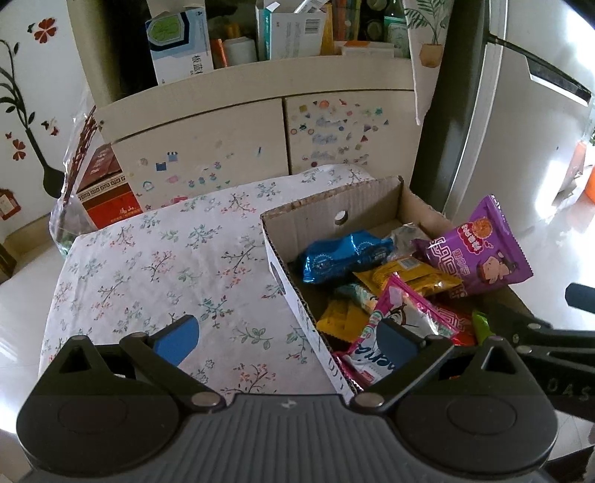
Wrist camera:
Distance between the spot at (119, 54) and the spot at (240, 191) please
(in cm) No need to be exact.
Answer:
34 cm
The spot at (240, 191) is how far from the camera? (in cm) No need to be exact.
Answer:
43 cm
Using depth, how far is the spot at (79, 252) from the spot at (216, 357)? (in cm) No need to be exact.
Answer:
34 cm
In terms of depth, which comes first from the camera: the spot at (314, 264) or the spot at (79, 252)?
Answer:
The spot at (314, 264)
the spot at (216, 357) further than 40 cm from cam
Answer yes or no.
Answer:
No
